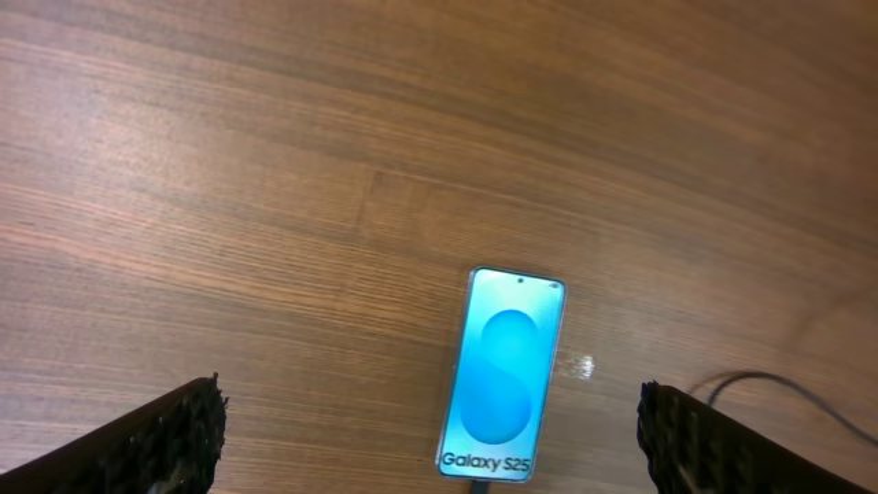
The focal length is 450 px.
The remaining forward travel before the fingers are even with the phone seen at (513, 310) is 0.187 m.
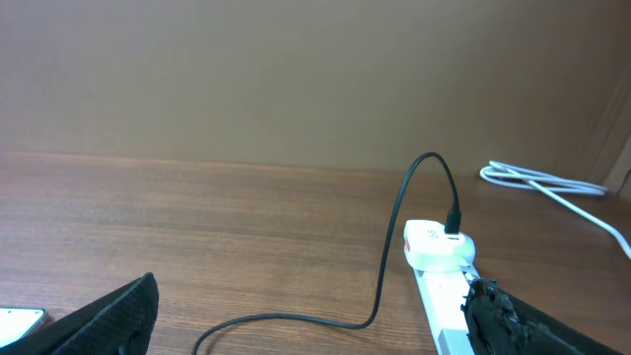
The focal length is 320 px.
The remaining forward travel before the fingers are even with the phone seen at (23, 320) is 0.134 m.
